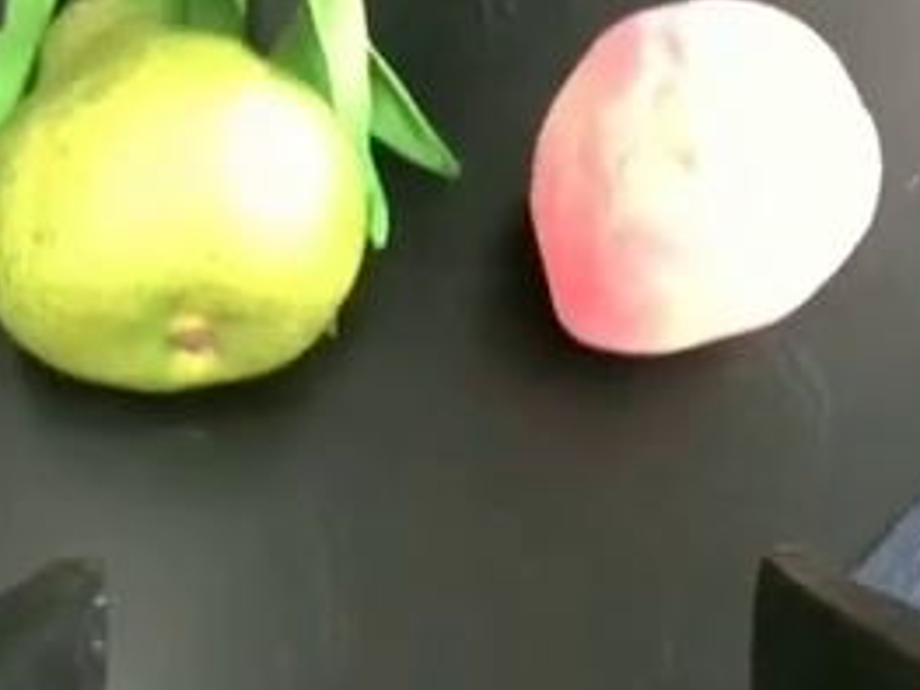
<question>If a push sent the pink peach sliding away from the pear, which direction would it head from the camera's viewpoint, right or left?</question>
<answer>right</answer>
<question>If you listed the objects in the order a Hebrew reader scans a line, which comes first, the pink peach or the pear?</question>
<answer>the pink peach</answer>
